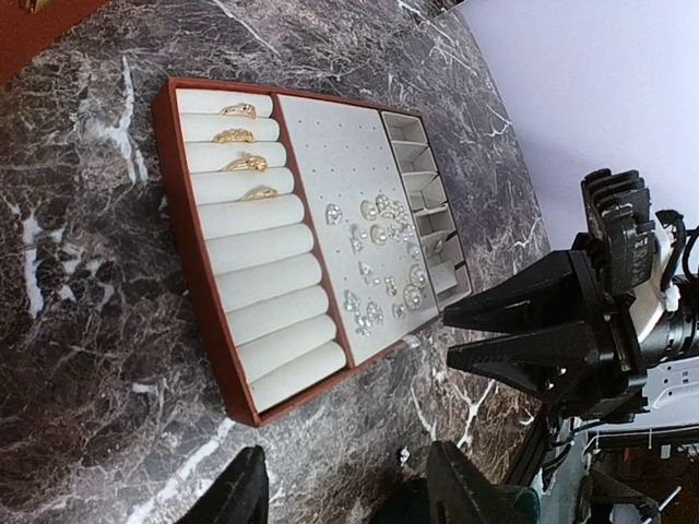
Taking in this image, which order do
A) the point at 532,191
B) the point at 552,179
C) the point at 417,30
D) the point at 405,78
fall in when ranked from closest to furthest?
the point at 405,78 → the point at 417,30 → the point at 532,191 → the point at 552,179

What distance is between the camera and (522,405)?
39.1cm

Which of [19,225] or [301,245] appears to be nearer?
[19,225]

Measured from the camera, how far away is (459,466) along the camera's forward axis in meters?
0.074

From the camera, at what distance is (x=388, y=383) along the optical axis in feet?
0.767

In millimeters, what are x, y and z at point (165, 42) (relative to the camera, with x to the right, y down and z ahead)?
(-95, -120, 163)

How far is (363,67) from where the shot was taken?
287 millimetres

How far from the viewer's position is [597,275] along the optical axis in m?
0.178

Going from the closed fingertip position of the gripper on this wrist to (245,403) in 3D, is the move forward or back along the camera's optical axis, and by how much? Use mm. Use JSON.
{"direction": "forward", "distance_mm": 48}

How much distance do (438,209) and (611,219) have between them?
16.7 cm

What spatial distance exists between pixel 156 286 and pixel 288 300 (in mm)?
59

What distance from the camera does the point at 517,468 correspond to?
36.1 centimetres

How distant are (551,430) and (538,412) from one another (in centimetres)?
4.3

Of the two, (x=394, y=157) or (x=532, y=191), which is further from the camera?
(x=532, y=191)

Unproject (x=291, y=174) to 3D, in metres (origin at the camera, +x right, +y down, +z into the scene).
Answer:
(-0.024, -0.044, 0.181)

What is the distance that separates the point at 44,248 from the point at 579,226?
75.1 cm

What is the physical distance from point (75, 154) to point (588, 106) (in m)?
0.740

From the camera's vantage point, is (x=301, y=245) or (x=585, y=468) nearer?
(x=301, y=245)

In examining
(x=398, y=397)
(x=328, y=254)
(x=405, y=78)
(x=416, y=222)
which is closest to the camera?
(x=328, y=254)

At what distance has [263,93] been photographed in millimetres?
179

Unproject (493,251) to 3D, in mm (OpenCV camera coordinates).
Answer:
(170, -13, 394)

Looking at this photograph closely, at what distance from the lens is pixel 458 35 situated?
0.507m

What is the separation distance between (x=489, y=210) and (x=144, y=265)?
14.81 inches

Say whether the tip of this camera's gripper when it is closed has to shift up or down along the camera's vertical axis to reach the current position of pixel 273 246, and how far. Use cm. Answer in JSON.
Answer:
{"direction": "up", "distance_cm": 6.2}

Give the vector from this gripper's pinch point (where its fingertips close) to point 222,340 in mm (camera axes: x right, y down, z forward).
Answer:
(-49, -24, 49)

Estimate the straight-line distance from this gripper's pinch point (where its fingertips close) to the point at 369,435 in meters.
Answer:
0.132

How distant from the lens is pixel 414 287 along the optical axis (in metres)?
0.232
